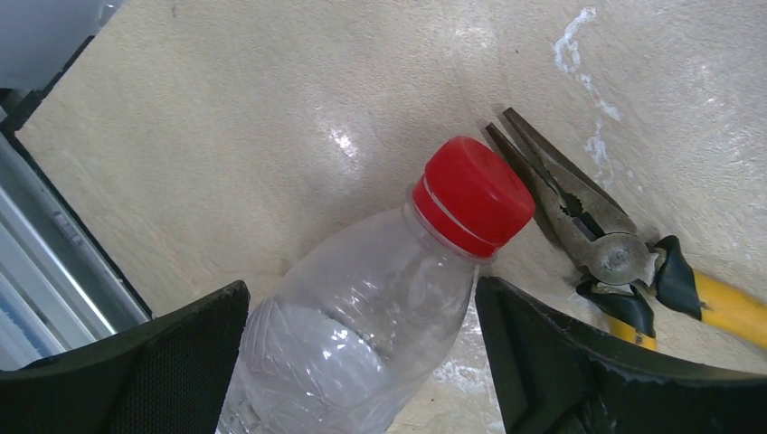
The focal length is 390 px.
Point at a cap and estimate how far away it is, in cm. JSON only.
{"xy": [472, 199], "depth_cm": 10.4}
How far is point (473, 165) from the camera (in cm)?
10.4
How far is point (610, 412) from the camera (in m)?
0.07
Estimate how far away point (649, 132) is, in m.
0.12
